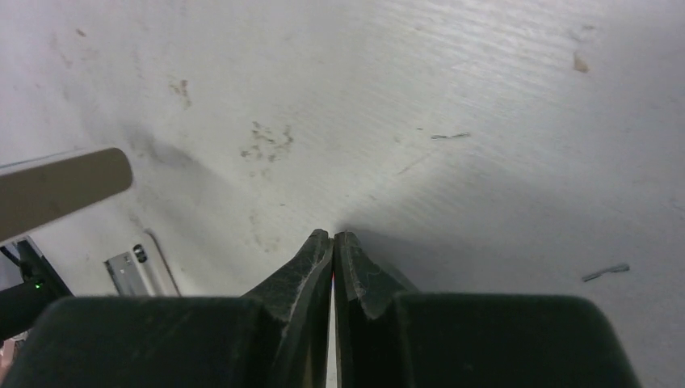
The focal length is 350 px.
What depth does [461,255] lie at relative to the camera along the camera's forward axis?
4.90 inches

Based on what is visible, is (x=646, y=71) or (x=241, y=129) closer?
(x=646, y=71)

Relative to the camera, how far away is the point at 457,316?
0.106 ft

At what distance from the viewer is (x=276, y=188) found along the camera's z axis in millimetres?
172

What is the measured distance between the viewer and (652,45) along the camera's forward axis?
82mm

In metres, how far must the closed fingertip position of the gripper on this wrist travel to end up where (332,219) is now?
0.009

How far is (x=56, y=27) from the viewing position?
0.894ft

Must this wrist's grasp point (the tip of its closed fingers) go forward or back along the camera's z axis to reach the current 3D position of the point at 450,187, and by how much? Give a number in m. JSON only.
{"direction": "back", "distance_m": 0.029}

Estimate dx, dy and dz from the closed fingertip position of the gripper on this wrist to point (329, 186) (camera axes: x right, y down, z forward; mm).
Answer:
(-2, -21, 2)

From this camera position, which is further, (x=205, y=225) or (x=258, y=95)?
(x=205, y=225)

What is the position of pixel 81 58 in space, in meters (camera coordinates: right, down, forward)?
(-0.195, -0.102, 0.262)

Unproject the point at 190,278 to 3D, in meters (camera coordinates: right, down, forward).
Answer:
(-0.107, 0.061, 0.250)

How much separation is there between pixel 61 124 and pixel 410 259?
0.349 meters

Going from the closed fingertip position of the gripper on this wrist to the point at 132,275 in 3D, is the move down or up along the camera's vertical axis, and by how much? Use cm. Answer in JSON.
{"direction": "down", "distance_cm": 4.0}

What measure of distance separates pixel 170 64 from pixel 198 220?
0.307 feet

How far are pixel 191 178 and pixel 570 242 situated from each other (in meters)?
0.196

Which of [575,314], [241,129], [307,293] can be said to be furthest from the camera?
[241,129]

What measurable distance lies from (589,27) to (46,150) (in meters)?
0.467

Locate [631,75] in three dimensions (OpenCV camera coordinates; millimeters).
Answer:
(72, -29, 86)

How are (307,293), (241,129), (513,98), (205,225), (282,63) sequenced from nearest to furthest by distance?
(307,293)
(513,98)
(282,63)
(241,129)
(205,225)

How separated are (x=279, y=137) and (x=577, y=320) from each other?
0.144 m

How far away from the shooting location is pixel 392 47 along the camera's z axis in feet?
0.391

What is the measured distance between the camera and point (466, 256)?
0.123m

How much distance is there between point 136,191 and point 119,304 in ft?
0.873

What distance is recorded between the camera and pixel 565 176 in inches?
3.91

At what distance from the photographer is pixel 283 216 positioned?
17.4 cm

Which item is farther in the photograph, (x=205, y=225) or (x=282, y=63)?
(x=205, y=225)
